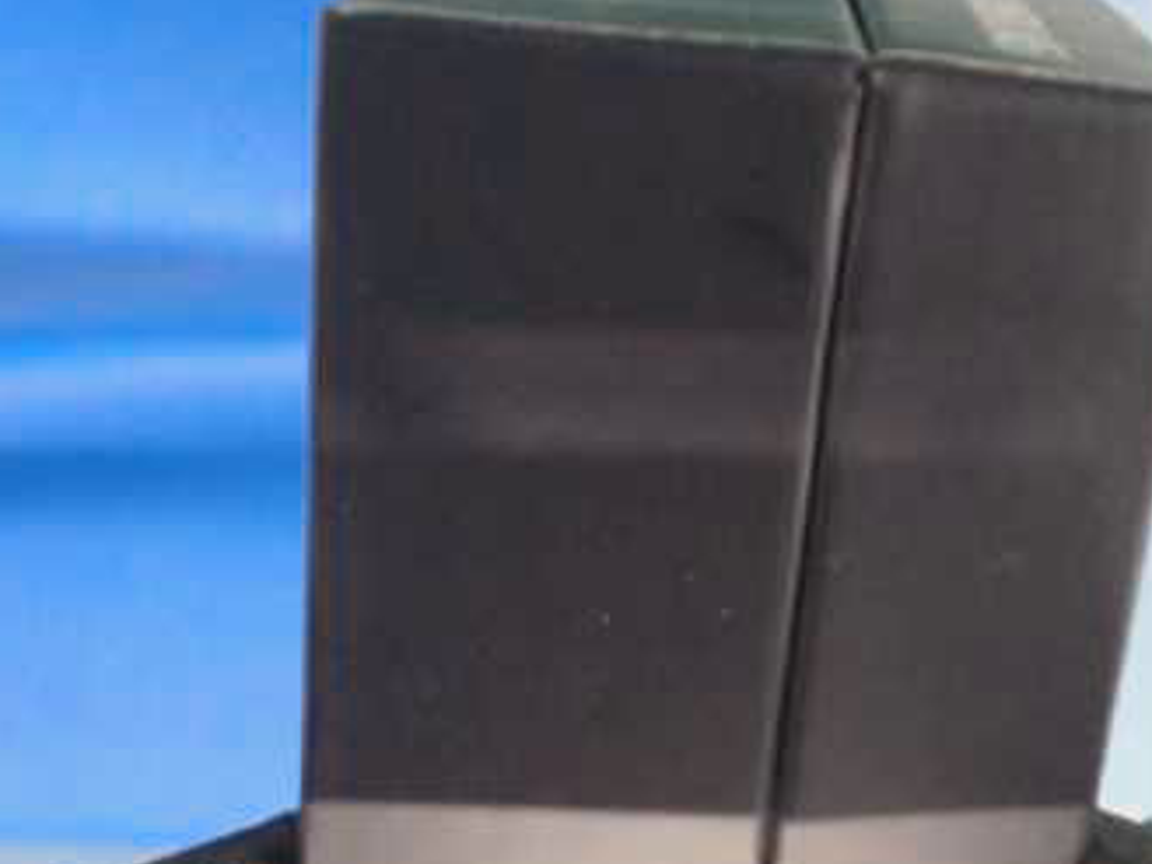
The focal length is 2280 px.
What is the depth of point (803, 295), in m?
0.128
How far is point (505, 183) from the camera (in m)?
0.126
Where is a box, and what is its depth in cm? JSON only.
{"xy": [590, 110], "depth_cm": 12.3}
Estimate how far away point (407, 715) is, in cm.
14.0
